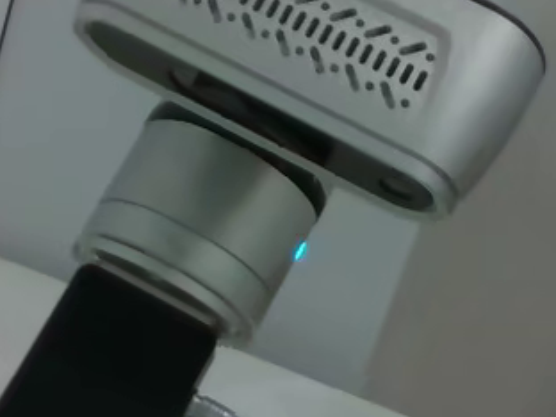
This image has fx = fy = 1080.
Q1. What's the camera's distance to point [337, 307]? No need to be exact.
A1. 89 centimetres.

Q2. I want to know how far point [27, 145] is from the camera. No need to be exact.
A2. 91 centimetres.

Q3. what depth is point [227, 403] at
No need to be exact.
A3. 76 centimetres.

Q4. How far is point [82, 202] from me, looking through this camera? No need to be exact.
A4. 91 centimetres.

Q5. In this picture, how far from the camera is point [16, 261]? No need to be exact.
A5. 92 centimetres.

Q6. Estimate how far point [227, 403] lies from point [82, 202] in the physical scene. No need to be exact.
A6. 24 centimetres.

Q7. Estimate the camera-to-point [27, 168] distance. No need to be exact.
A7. 91 centimetres.

